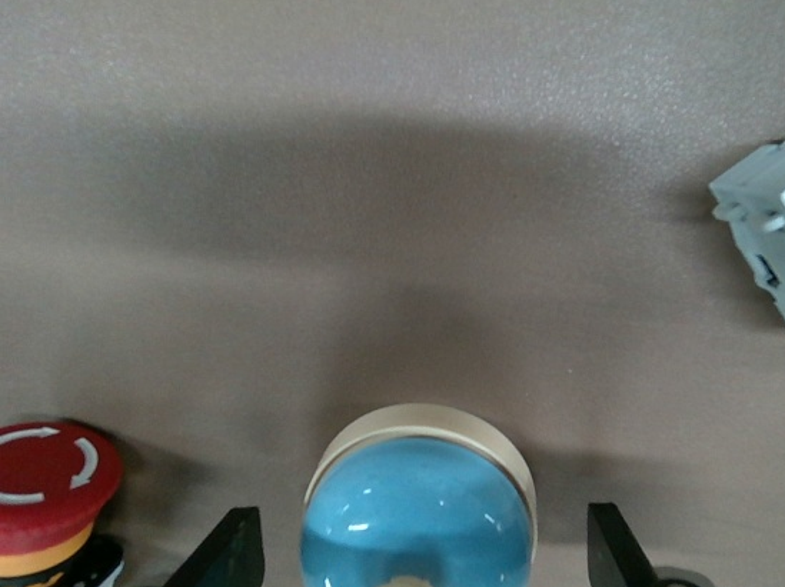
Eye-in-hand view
What's the z-distance of the red push button seen at column 62, row 469 from the camera, in inches? Answer in a sentence. The camera is separated from the red push button seen at column 62, row 469 by 5.5 inches.
Relative to the gripper, is the red push button seen at column 62, row 469 on the left? True or false? true
